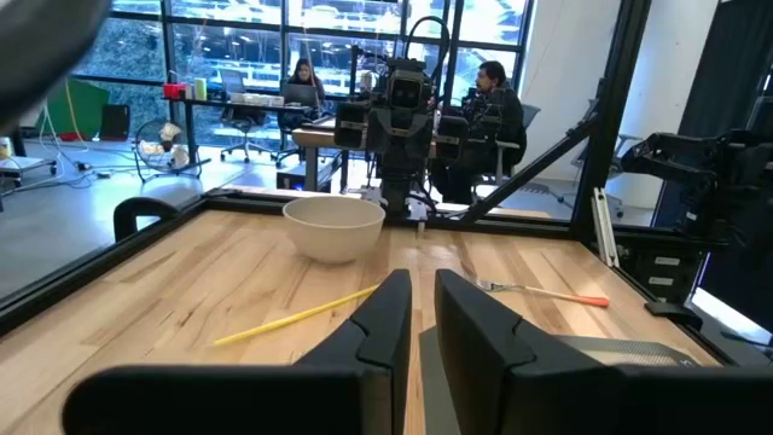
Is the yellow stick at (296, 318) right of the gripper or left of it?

Left.

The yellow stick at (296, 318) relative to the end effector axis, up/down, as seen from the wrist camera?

Down by 19.7 cm.

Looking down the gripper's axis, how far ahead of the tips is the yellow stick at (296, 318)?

27.9 cm.

